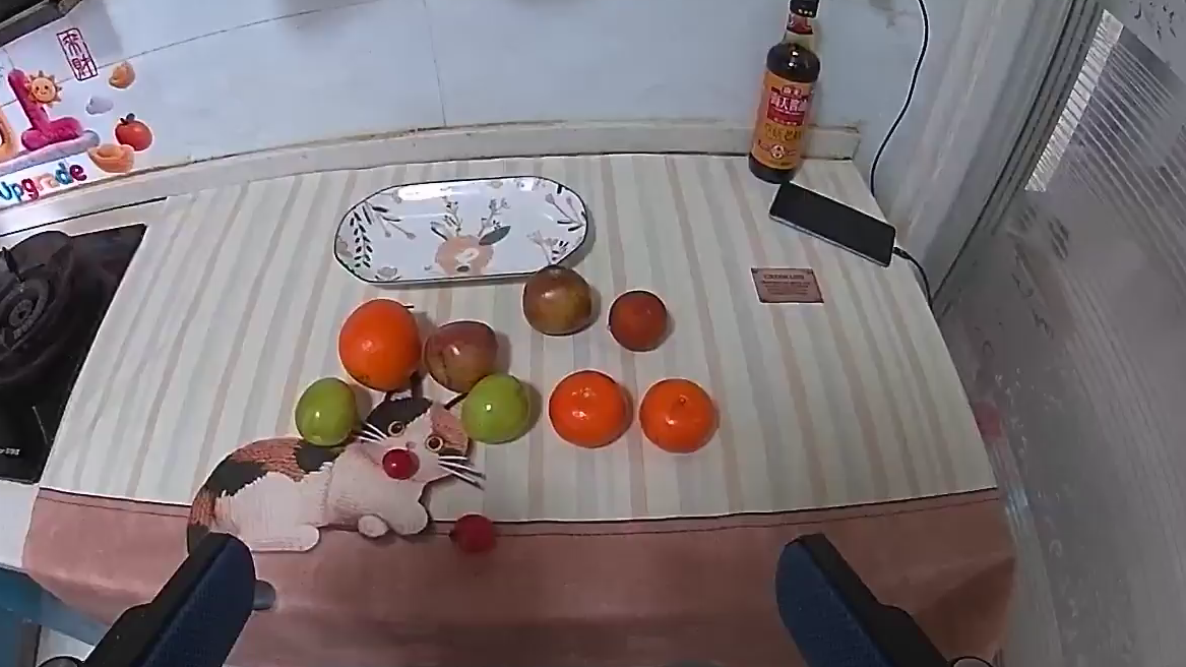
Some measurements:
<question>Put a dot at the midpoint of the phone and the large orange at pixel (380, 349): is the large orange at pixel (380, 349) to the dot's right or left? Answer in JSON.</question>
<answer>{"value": "left"}</answer>
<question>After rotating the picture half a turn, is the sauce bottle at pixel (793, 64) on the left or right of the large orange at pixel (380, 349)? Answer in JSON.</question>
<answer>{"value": "left"}</answer>
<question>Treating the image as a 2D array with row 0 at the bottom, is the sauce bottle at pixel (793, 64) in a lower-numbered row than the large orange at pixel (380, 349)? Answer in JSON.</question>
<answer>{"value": "no"}</answer>
